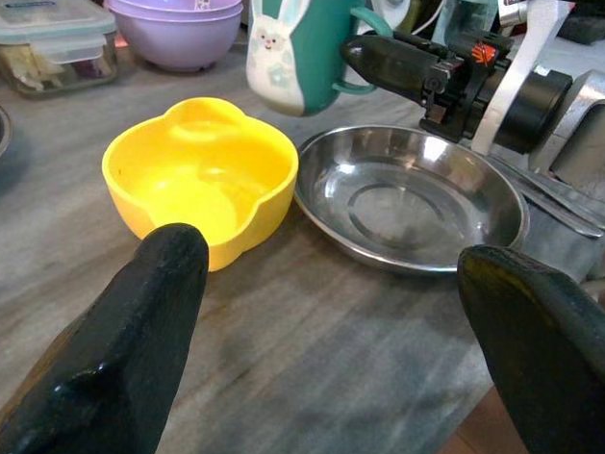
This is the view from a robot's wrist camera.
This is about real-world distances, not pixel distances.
Next, the distance between the spot at pixel (334, 256) and the spot at pixel (53, 12).
around 35.8 centimetres
Between the spot at pixel (401, 418) and the spot at pixel (91, 318), how far is it?
around 16.7 centimetres
Which one is deeper in the image, the spot at pixel (165, 410) or the spot at pixel (11, 237)?
the spot at pixel (11, 237)
Does the camera see the spot at pixel (91, 318) at a greater distance than the spot at pixel (401, 418)?
no
how far is the spot at pixel (165, 410) from the spot at pixel (11, 237) in real life
around 22.6 centimetres
What's nearer the camera in this picture, the spot at pixel (53, 12) or the spot at pixel (334, 256)?
the spot at pixel (334, 256)
Give me the range from the camera to the spot at pixel (256, 407).
around 18.3 centimetres
